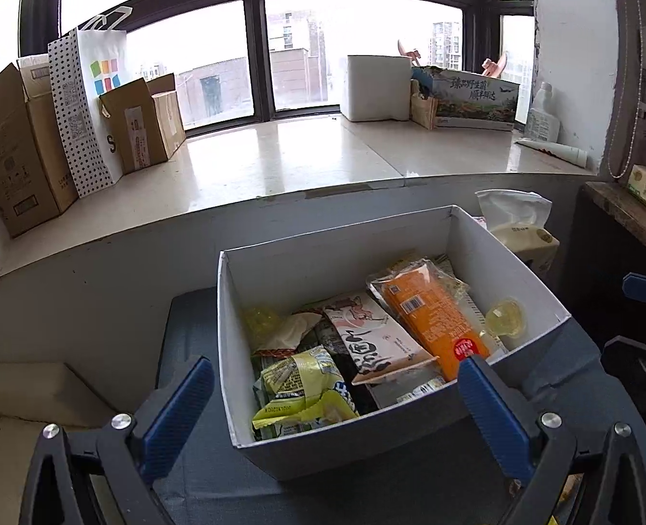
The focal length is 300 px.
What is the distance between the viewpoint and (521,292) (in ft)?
0.831

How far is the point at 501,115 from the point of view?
2.136 ft

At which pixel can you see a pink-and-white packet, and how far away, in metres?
(372,338), 0.257 metres

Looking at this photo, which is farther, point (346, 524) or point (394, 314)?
point (394, 314)

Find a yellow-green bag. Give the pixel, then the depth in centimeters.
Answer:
(305, 391), 21.8 centimeters

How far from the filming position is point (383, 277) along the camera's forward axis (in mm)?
319

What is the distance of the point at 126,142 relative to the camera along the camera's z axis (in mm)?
537

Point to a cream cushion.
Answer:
(20, 396)

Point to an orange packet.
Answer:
(433, 319)

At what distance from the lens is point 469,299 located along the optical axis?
0.308 metres

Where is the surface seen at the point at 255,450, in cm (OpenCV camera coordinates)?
(-4.2, 11.3, 15.0)

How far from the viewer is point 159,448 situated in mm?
62

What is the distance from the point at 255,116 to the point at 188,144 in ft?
0.738

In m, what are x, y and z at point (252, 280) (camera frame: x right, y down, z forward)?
(-0.080, 0.020, 0.328)

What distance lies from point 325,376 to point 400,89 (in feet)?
2.297

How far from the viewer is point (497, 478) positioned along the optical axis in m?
0.190

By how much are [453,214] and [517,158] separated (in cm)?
31.3

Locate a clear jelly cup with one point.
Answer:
[505,319]

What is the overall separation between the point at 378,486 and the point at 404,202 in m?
0.365

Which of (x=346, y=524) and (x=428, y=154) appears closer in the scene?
(x=346, y=524)

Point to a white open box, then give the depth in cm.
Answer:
[392,439], 21.0 cm

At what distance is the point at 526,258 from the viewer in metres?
0.347

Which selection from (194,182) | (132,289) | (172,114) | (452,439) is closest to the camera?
(452,439)
